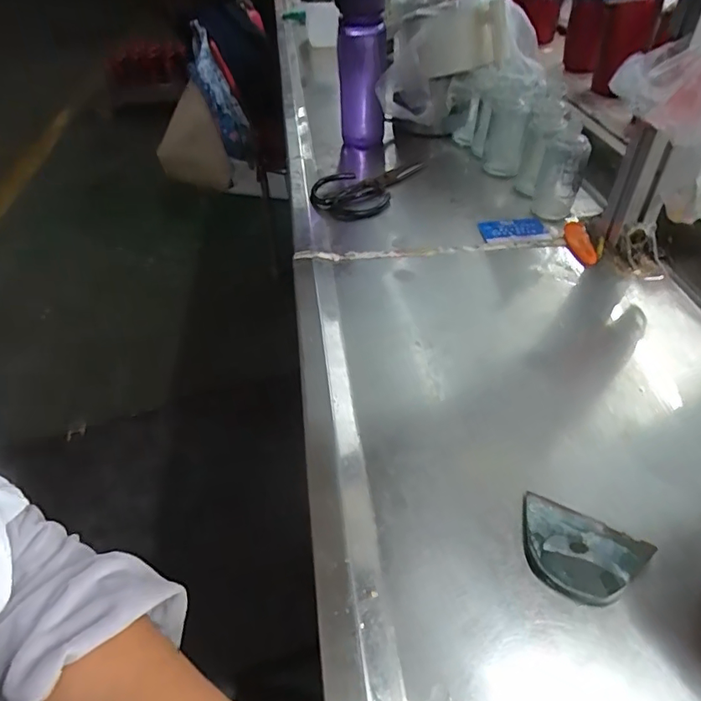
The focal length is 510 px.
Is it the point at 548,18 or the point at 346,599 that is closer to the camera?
the point at 346,599

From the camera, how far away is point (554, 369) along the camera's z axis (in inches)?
24.02

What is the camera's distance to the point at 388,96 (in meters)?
0.811

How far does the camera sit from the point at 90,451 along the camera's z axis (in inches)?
46.66

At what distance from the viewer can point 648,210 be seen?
577 millimetres

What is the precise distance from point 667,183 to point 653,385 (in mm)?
228

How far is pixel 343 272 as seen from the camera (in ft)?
1.906

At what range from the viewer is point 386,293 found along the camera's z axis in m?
0.553

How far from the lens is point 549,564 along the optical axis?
325 millimetres

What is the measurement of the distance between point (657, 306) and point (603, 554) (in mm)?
358

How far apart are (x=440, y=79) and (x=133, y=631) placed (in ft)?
2.741

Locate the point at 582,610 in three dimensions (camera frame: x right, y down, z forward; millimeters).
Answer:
(142, 160, 310)

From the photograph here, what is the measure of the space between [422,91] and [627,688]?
74.7 cm

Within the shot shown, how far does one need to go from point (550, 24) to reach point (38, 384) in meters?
1.786

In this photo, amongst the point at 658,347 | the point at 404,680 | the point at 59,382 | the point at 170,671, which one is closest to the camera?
the point at 170,671

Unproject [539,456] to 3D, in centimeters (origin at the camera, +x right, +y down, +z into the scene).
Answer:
(23.4, 13.1, 62.5)

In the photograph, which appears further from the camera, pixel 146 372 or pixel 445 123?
pixel 146 372

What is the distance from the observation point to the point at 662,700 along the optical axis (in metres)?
0.281

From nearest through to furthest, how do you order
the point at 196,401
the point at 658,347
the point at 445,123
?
1. the point at 658,347
2. the point at 445,123
3. the point at 196,401

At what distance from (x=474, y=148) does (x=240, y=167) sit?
822 millimetres

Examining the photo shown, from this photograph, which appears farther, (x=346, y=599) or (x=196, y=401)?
(x=196, y=401)

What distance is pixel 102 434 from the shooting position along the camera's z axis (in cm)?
118.7

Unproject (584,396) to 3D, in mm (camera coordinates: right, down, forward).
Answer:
(283, 56, 612)
